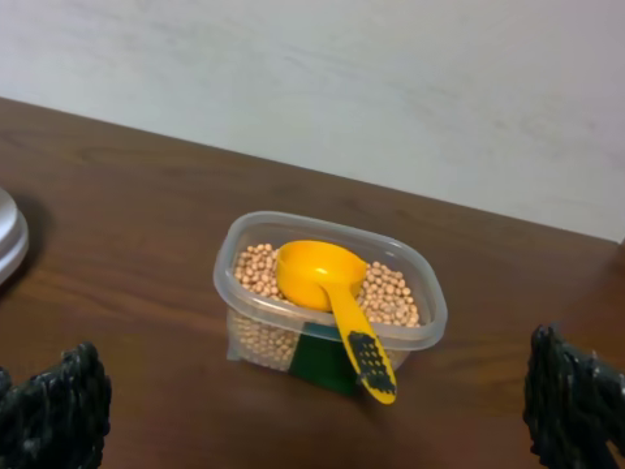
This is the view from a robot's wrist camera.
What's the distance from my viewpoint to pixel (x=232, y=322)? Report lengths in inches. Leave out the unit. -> 10.8
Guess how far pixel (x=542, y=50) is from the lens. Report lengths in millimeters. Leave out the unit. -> 549
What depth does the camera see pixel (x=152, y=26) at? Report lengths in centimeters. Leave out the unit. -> 51.9
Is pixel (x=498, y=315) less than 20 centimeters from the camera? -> No
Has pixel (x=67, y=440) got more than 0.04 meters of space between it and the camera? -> Yes
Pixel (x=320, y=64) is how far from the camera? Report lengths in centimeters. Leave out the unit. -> 54.7
